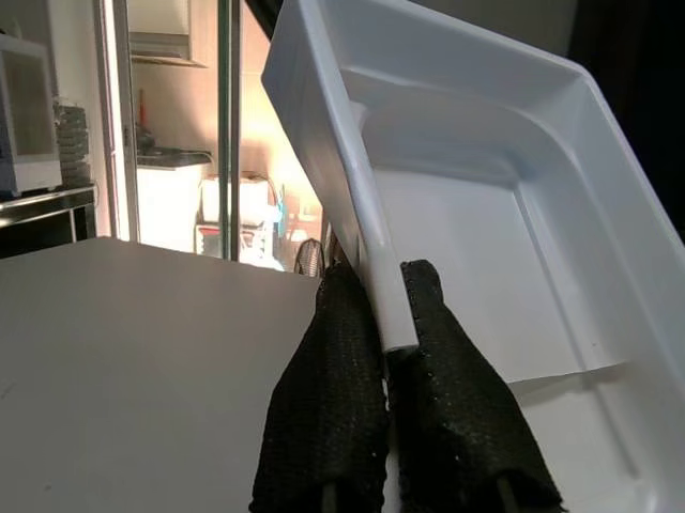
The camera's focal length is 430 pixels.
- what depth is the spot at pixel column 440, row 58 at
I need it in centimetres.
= 14.1
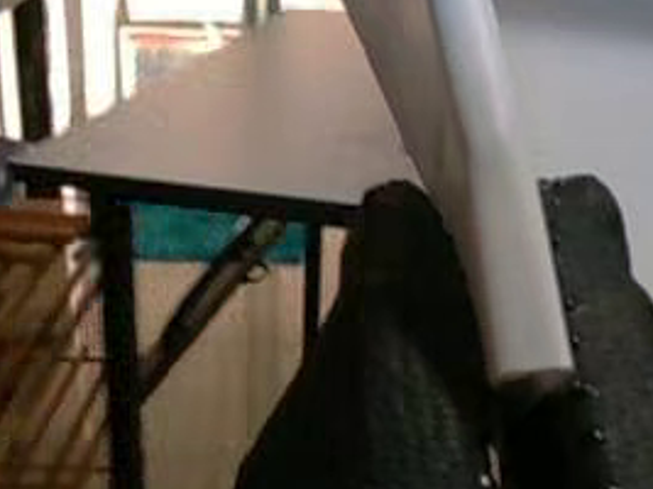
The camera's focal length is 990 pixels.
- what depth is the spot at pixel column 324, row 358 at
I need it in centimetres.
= 7.0
